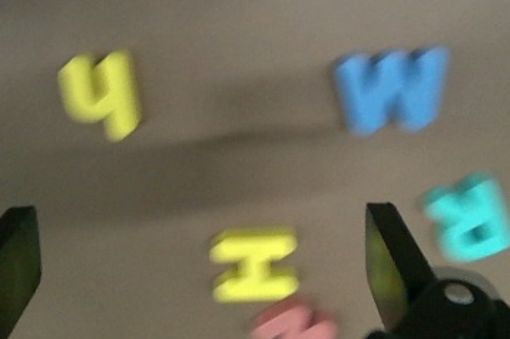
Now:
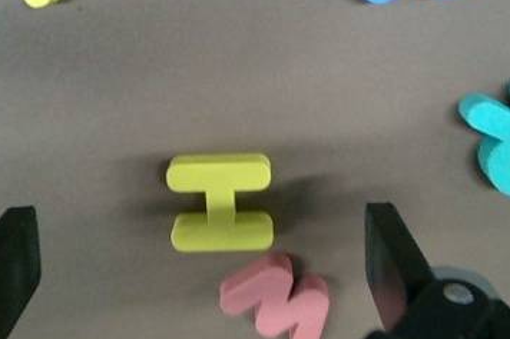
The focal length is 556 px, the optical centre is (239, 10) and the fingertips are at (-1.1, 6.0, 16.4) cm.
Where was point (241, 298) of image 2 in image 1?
[270, 329]
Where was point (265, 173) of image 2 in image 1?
[291, 246]
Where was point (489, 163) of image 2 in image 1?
[449, 237]
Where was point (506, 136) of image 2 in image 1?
[461, 218]
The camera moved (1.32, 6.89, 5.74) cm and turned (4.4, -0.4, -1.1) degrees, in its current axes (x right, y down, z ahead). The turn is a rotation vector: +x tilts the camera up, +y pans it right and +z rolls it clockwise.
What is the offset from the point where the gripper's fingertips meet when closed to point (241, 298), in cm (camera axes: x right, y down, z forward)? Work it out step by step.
In image 1: (270, 329)
Lens distortion: small
Without the rotation = (270, 329) rotated by (-4.4, 0.4, 1.1) degrees = (269, 389)
Shift in y = 389 - 298 = 91 px
Pixels from centre = 389 - 10 = 379 px
Depth = (focal length * move down - pixels from centre * move ahead) / shift = (556 * 6.89 - 379 * 5.74) / 91 = (3830.84 - 2175.46) / 91 = 1655.38 / 91 = 18.2 cm
Right of the camera = (x - centre x) * depth / focal length = (241 - 239) * 18.2 / 556 = 0.1 cm
Down from the camera = (y - centre y) * depth / focal length = (298 - 10) * 18.2 / 556 = 9.4 cm
Offset = (right, down, depth) - fingertips = (0.1, 9.4, 18.2) - (-1.1, 6.0, 16.4) = (1.2, 3.4, 1.8) cm
Between the fingers? no
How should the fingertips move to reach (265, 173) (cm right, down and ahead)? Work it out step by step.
In image 1: (291, 246)
Lens distortion: small
Without the rotation = (291, 246) rotated by (-4.4, 0.4, 1.1) degrees = (292, 299)
Shift in y = 299 - 173 = 126 px
Pixels from centre = 299 - 10 = 289 px
Depth = (focal length * move down - pixels from centre * move ahead) / shift = (556 * 6.89 - 289 * 5.74) / 126 = (3830.84 - 1658.86) / 126 = 2171.98 / 126 = 17.2 cm
Right of the camera = (x - centre x) * depth / focal length = (265 - 239) * 17.2 / 556 = 0.8 cm
Down from the camera = (y - centre y) * depth / focal length = (173 - 10) * 17.2 / 556 = 5.0 cm
Offset = (right, down, depth) - fingertips = (0.8, 5.0, 17.2) - (-1.1, 6.0, 16.4) = (1.9, -1.0, 0.8) cm
Between the fingers? maybe
